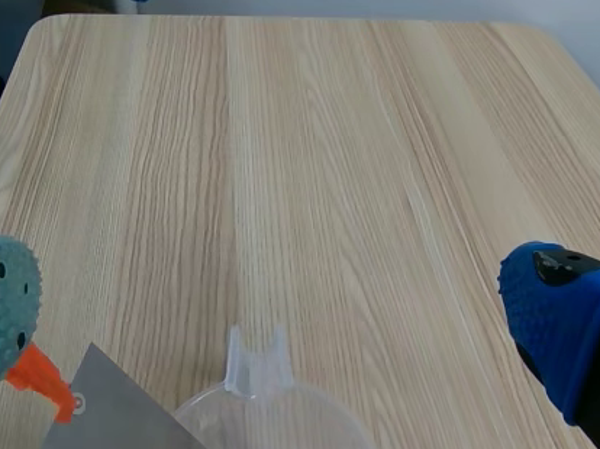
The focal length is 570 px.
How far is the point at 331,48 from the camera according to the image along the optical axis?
623 millimetres

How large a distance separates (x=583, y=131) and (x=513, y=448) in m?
0.35

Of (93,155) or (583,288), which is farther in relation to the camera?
(93,155)

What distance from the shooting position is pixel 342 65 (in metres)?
0.60

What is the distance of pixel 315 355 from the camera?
35.6 centimetres

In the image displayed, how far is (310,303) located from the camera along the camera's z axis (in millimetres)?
384

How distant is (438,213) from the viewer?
0.45 meters

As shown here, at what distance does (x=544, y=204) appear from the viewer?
0.47 metres

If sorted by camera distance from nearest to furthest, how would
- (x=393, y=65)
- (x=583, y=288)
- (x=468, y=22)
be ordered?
(x=583, y=288) < (x=393, y=65) < (x=468, y=22)

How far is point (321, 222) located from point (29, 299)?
33.9 cm

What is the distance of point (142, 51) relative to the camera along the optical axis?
1.940 feet

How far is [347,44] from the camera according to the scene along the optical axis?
63.1 centimetres

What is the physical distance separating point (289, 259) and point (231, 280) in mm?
45

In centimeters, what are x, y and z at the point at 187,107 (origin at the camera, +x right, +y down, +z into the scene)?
(-10.3, -10.7, 53.0)

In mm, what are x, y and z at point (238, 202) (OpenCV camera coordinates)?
(-48, -17, 449)

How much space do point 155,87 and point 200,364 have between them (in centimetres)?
30.5

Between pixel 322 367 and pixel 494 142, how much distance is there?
29.2cm

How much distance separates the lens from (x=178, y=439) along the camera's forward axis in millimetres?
225

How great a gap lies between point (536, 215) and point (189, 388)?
306 millimetres

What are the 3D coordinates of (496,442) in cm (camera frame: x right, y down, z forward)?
(11.5, 12.8, 32.1)

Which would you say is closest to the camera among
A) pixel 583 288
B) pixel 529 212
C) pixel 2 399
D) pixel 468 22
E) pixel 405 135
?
pixel 583 288

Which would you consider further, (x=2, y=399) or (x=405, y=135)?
(x=405, y=135)
